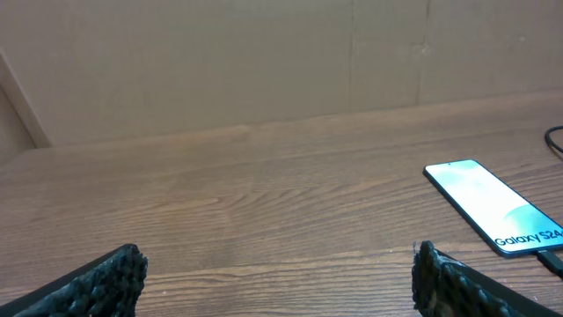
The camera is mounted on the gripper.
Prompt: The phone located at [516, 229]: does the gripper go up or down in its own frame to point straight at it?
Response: Down.

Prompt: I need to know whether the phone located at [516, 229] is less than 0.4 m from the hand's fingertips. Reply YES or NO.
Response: YES.

